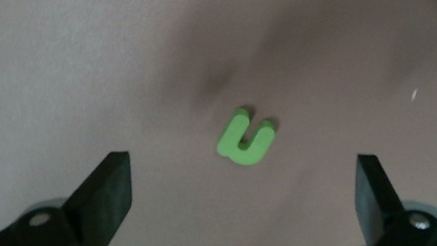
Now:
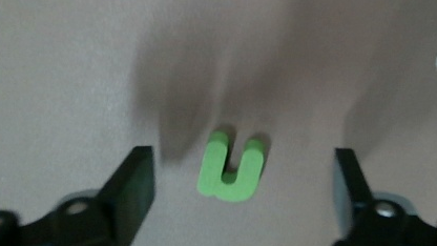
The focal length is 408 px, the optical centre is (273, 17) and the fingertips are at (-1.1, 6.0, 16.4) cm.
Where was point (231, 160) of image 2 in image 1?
[246, 132]
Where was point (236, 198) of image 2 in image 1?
[246, 162]
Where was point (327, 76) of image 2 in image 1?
[333, 84]
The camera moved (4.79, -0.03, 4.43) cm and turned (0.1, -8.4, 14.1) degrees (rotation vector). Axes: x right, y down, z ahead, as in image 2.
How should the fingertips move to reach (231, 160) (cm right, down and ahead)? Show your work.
In image 1: (246, 132)
Lens distortion: small
Without the rotation = (246, 132) rotated by (-0.1, 8.4, -14.1) degrees = (334, 129)
Shift in x = 334 - 231 = 103 px
Pixels from centre = 334 - 273 = 61 px
Depth = (focal length · move right - pixels from centre · move ahead) / shift = (408 · 4.79 - 61 · 4.43) / 103 = (1954.32 - 270.23) / 103 = 1684.09 / 103 = 16.4 cm
Right of the camera = (x - centre x) · depth / focal length = (231 - 273) · 16.4 / 408 = -1.7 cm
Down from the camera = (y - centre y) · depth / focal length = (160 - 17) · 16.4 / 408 = 5.7 cm
From the fingertips = (right, down, depth) - fingertips = (-1.7, 5.7, 16.4) - (-1.1, 6.0, 16.4) = (-0.6, -0.3, 0.0) cm
Between the fingers? yes
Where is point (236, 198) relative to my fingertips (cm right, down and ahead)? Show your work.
In image 1: (246, 162)
Lens distortion: small
Without the rotation = (246, 162) rotated by (-0.1, 8.4, -14.1) degrees = (342, 159)
Shift in x = 342 - 236 = 106 px
Pixels from centre = 342 - 273 = 69 px
Depth = (focal length · move right - pixels from centre · move ahead) / shift = (408 · 4.79 - 69 · 4.43) / 106 = (1954.32 - 305.67) / 106 = 1648.65 / 106 = 15.6 cm
Right of the camera = (x - centre x) · depth / focal length = (236 - 273) · 15.6 / 408 = -1.4 cm
Down from the camera = (y - centre y) · depth / focal length = (198 - 17) · 15.6 / 408 = 6.9 cm
From the fingertips = (right, down, depth) - fingertips = (-1.4, 6.9, 15.6) - (-1.1, 6.0, 16.4) = (-0.3, 0.9, -0.8) cm
Between the fingers? yes
